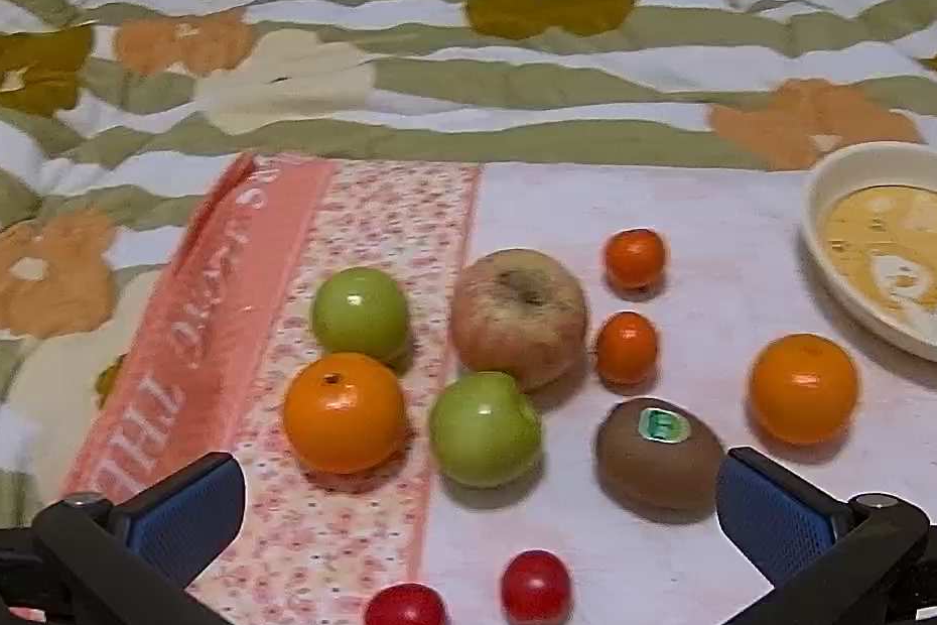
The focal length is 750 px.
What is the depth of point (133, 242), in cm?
82.3
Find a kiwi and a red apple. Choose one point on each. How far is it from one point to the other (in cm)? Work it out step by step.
Kiwi: at (658, 454), depth ≈ 32.1 cm
Red apple: at (519, 313), depth ≈ 35.7 cm
Gap in the image plane ≈ 8.6 cm
Depth gap = 35.7 - 32.1 = 3.6 cm
Straight-line distance = √(gap in the image plane² + depth gap²) = √(8.6² + 3.6²) = 9.3 cm
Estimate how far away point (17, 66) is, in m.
0.985
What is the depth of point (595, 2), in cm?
100.5
